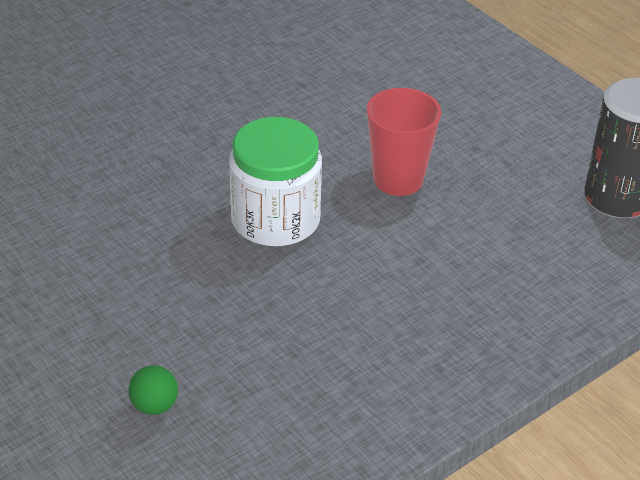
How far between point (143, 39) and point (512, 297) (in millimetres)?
534

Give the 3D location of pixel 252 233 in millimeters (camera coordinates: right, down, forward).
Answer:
(-62, -6, 1221)

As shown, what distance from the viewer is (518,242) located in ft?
4.08

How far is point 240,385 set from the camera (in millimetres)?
1109

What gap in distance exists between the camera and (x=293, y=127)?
1210mm

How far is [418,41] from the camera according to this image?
147.9cm

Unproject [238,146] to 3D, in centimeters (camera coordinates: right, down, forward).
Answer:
(-7.2, -8.3, 118.9)

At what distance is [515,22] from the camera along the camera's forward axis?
9.466ft

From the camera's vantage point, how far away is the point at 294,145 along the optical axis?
1.19 m

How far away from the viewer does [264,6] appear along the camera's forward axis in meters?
1.52

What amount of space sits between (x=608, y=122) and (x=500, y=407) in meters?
0.29

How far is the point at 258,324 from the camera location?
45.68 inches

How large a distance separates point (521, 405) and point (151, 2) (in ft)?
2.26

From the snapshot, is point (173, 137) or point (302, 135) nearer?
point (302, 135)

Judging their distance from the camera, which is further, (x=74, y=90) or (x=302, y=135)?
(x=74, y=90)

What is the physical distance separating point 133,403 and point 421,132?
36.9 cm

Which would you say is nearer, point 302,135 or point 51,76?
point 302,135
